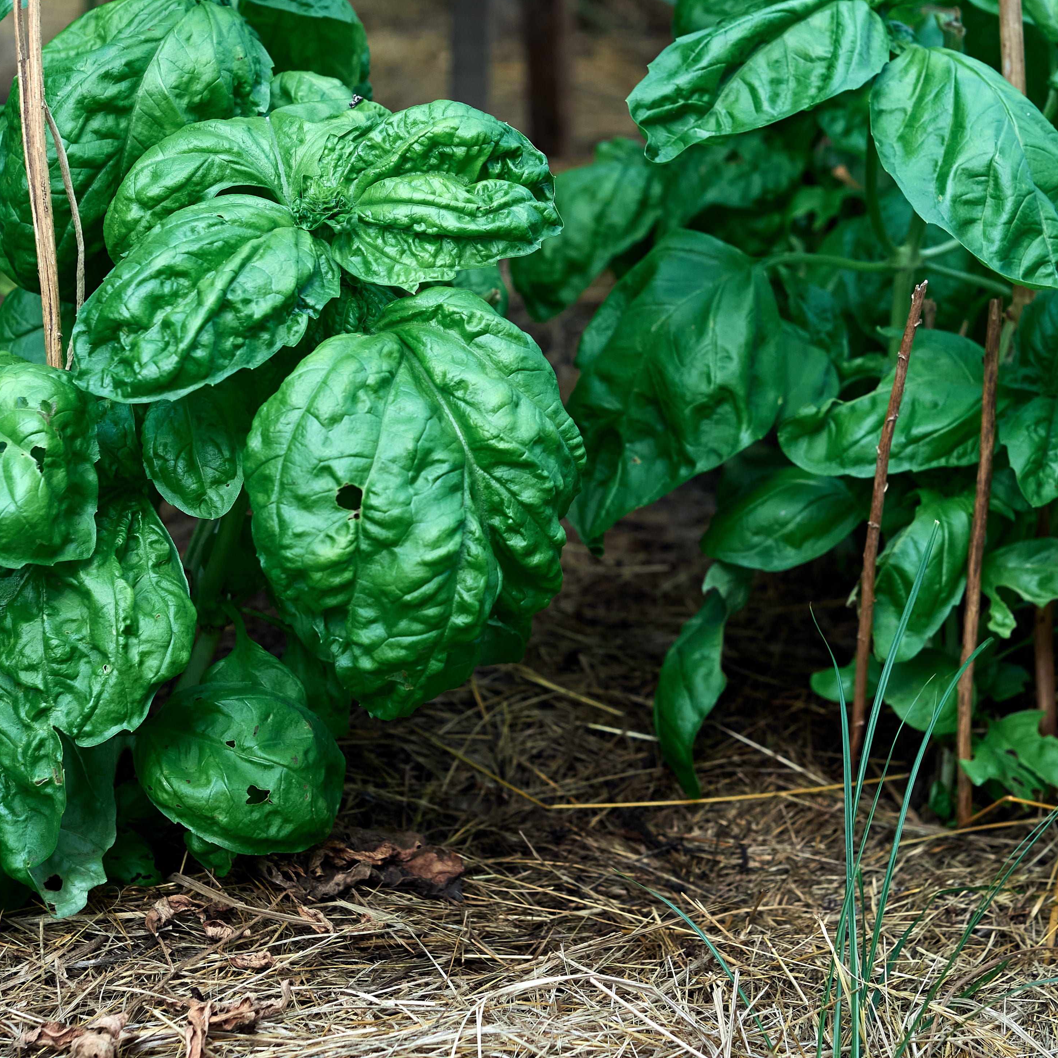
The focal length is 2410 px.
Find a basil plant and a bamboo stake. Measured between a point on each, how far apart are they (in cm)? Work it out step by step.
Basil plant: at (165, 390), depth: about 59.6 cm
Bamboo stake: at (979, 556), depth: about 70.4 cm
Difference across the image: about 22.7 cm
Depth difference = 70.4 - 59.6 = 10.8 cm
Distance = sqrt(difference across the image^2 + depth difference^2) = sqrt(22.7^2 + 10.8^2) = 25.1 cm
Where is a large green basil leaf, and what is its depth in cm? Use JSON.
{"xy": [411, 495], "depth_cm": 59.6}
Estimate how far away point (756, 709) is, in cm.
79.9
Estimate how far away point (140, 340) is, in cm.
59.6
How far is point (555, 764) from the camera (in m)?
0.770
